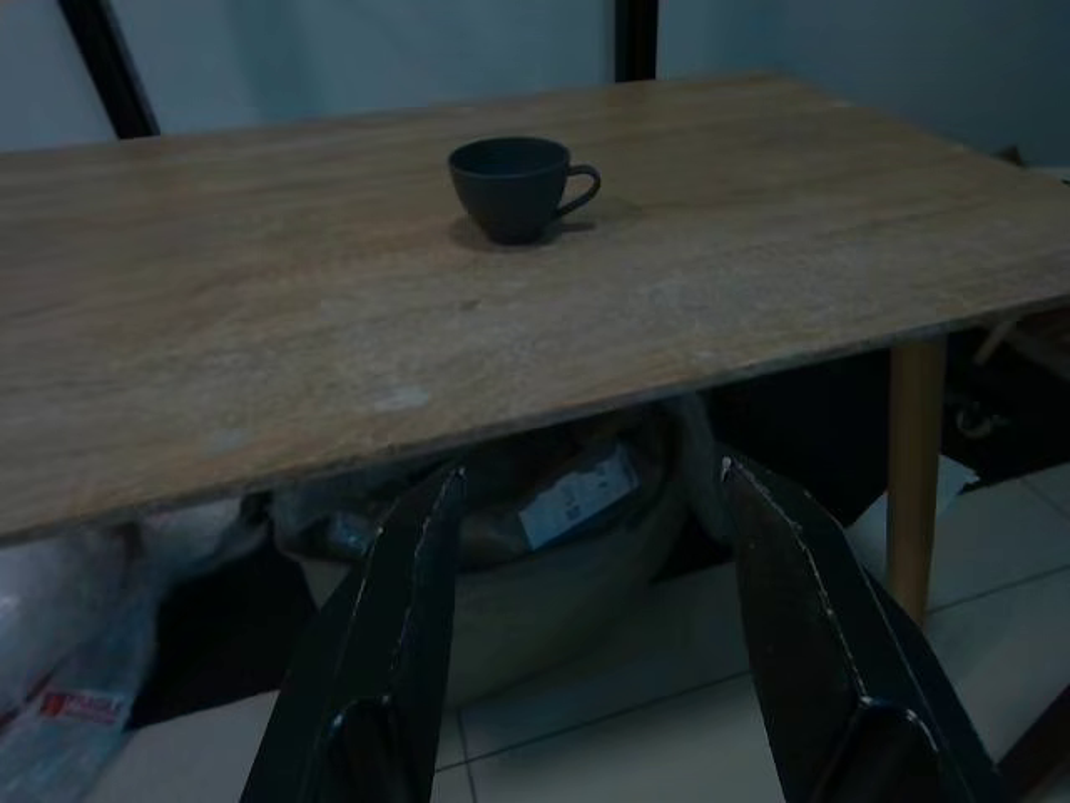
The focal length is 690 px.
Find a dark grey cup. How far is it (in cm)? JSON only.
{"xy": [510, 179], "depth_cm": 42.8}
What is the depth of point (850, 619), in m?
0.073
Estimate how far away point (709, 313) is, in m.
0.397
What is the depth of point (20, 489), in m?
0.299
